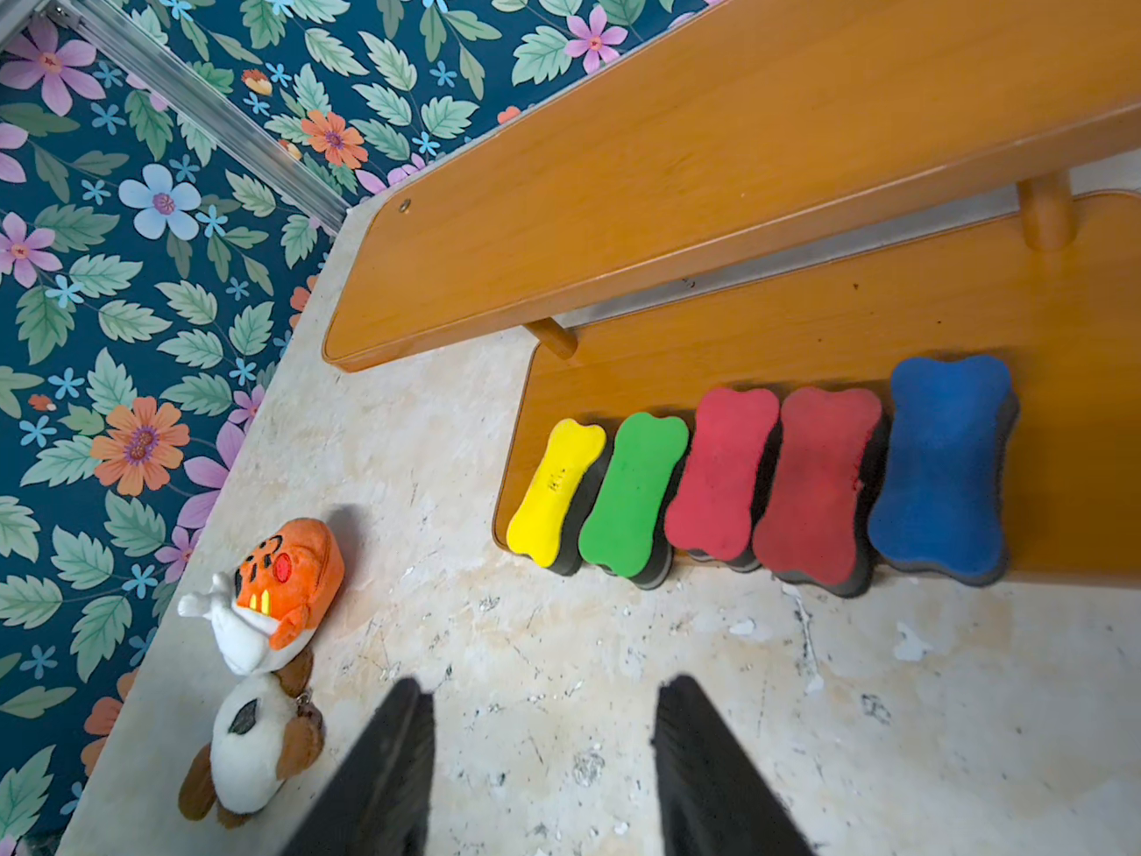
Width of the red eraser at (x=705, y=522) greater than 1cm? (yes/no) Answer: Yes
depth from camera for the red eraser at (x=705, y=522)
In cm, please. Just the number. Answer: 23.8
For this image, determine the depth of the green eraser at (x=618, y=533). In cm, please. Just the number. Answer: 26.3
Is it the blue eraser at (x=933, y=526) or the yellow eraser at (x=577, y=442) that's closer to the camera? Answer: blue eraser
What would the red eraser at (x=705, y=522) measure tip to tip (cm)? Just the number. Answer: 6.7
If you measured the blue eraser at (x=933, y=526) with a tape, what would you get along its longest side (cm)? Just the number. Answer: 7.0
